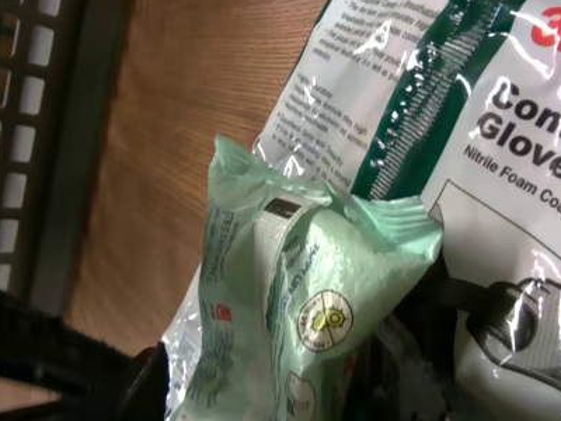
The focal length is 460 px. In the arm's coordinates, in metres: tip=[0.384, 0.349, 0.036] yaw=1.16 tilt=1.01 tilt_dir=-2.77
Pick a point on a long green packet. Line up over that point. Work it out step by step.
Long green packet: pixel (320, 254)
Going straight down, the gripper lands at: (300, 367)
Gap right in the picture ≈ 0.006 m
Gap up in the picture ≈ 0.023 m
Picture right, in the arm's axes = (cos(yaw), sin(yaw)) = (cos(1.16), sin(1.16)) = (0.399, 0.917)
Picture up, in the arm's axes = (-sin(yaw), cos(yaw)) = (-0.917, 0.399)
Move = gap right × picture right + gap up × picture up = 0.006 × (0.399, 0.917) + 0.023 × (-0.917, 0.399) = (-0.019, 0.015) m
Goal = tip + move = (0.384, 0.349) + (-0.019, 0.015) = (0.365, 0.364) m
Length of the move = √((-0.019)² + 0.015²) = 0.024 m
Lined up before moving (within 0.02 m)? 0.024 ≥ 0.02, so no
